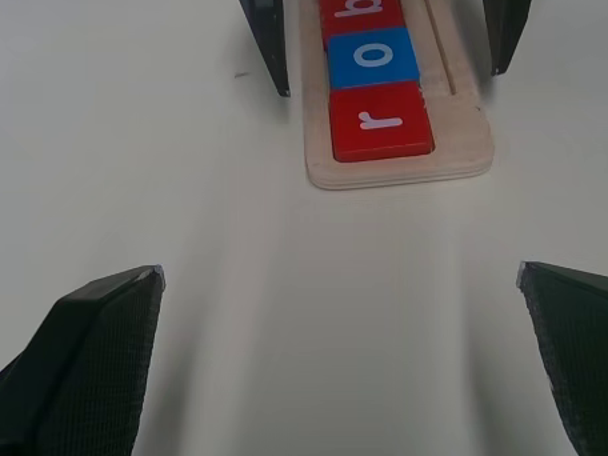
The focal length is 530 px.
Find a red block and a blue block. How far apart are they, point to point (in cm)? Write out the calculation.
Red block: at (380, 123), depth ≈ 18.4 cm
Blue block: at (368, 58), depth ≈ 20.1 cm
Offset across the image ≈ 2.9 cm
Depth offset = 20.1 − 18.4 = 1.7 cm
Total distance = √(offset across the image² + depth offset²) = √(2.9² + 1.7²) = 3.4 cm
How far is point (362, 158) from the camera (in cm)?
18.2
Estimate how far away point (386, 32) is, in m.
0.207
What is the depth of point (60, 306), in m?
0.075
